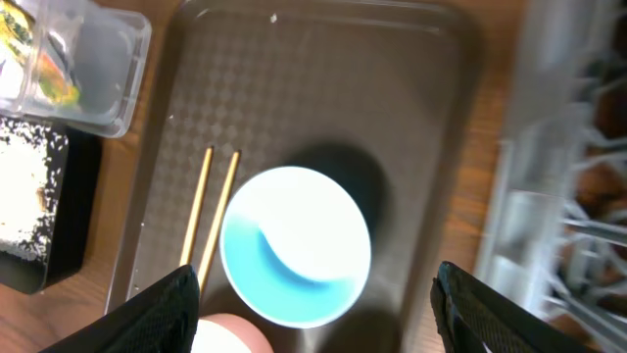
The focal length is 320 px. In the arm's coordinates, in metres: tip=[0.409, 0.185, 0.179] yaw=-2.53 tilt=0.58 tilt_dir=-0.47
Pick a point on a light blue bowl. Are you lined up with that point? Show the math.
Light blue bowl: at (301, 303)
Going straight down, the gripper lands at: (374, 232)
Gap right in the image ≈ -0.057 m
Gap up in the image ≈ -0.058 m
Image right, in the arm's axes = (cos(yaw), sin(yaw)) = (cos(-2.53), sin(-2.53)) = (-0.819, -0.574)
Image up, in the arm's axes = (-sin(yaw), cos(yaw)) = (0.574, -0.819)
Move = gap right × image right + gap up × image up = -0.057 × (-0.819, -0.574) + (-0.058) × (0.574, -0.819) = (0.013, 0.080) m
Goal = tip + move = (0.409, 0.185) + (0.013, 0.080) = (0.422, 0.265) m
Distance to move = √(0.013² + 0.080²) = 0.081 m
Lined up (within 0.02 m)? 0.081 ≥ 0.02, so no
